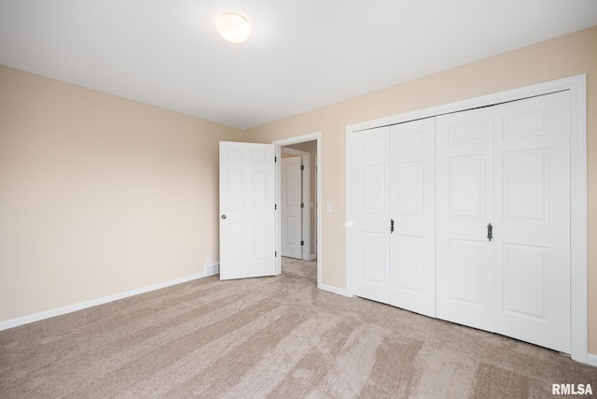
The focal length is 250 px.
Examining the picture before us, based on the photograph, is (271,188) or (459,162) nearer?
(459,162)

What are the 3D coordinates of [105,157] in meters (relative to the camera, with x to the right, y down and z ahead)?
(-2.31, -0.50, 2.95)

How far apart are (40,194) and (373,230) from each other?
358 centimetres

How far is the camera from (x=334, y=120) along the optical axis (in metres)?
3.24

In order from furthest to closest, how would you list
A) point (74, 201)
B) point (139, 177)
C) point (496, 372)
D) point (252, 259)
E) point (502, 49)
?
point (252, 259)
point (139, 177)
point (74, 201)
point (502, 49)
point (496, 372)

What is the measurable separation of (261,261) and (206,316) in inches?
55.8

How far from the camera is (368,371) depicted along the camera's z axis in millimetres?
1734

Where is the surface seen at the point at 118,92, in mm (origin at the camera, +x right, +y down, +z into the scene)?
(-2167, -1277, 2949)

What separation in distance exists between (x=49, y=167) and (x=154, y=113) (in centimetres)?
132

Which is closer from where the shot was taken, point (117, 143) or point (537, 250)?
point (537, 250)

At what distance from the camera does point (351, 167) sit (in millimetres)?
3084

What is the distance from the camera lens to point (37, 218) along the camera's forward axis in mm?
2496

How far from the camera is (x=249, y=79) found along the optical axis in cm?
265

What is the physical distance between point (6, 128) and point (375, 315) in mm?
4053

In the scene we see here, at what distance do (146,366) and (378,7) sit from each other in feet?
9.85

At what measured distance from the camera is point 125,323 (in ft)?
7.94

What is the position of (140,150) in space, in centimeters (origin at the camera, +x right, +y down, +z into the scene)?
(-209, -64, 324)

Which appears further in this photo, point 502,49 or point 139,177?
point 139,177

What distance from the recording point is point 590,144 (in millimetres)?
1800

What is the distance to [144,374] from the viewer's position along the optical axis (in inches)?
67.6

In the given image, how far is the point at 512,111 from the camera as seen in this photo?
6.90 ft

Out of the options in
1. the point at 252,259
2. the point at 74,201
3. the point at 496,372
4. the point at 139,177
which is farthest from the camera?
the point at 252,259

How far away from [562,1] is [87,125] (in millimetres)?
4326
